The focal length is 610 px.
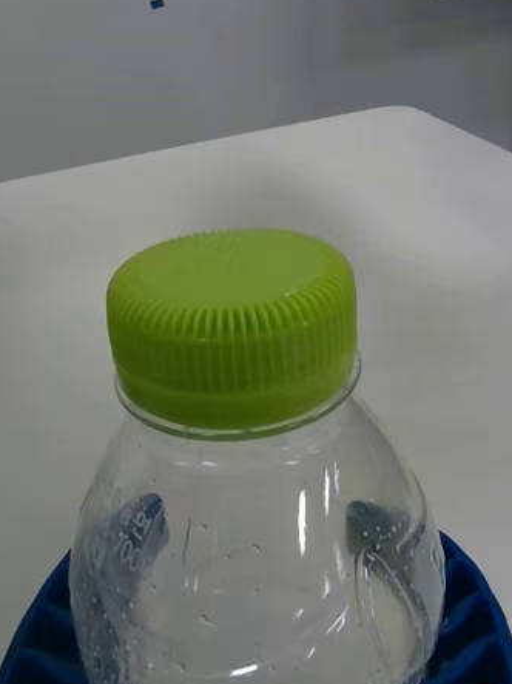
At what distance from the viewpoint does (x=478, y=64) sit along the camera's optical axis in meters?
1.785

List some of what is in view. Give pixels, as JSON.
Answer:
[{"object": "yellow-green cap", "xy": [232, 321]}]

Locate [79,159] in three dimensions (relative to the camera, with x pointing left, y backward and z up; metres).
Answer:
(0.461, -1.576, 0.476)

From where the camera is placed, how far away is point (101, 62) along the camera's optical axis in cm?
146.7

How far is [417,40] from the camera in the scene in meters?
1.689

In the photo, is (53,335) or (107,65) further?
(107,65)

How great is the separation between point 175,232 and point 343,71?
130.2 centimetres

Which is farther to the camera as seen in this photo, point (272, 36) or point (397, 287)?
point (272, 36)

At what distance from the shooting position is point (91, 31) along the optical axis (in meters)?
1.427

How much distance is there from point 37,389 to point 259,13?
4.685 feet

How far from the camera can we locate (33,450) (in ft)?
1.162

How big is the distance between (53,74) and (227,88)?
17.38 inches

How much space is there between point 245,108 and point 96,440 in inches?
57.56

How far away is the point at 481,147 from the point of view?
26.90 inches

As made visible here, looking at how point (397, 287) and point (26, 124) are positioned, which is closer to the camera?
point (397, 287)

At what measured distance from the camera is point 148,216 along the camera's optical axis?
0.630m

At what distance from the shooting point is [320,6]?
61.39 inches

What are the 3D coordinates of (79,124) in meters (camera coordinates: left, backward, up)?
(0.449, -1.529, 0.554)
